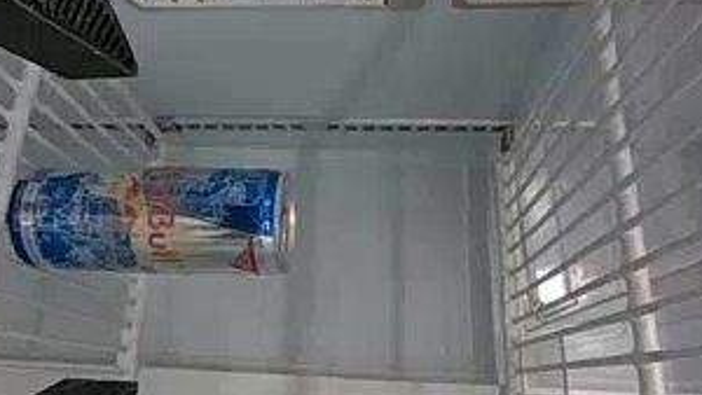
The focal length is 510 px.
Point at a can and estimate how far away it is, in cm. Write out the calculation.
Position in the image: (211, 220)
Endpoints: (8, 216), (293, 220)
Span in the image = sqrt((293 - 8)^2 + (220 - 216)^2) = 285 px
Actual span: about 13.5 cm
Distance = focal length * actual span / span in the image = 510 * 13.5 / 285 = 24.2 cm
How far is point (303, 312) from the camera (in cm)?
39.9
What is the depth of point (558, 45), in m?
0.297
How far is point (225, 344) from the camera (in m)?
0.395
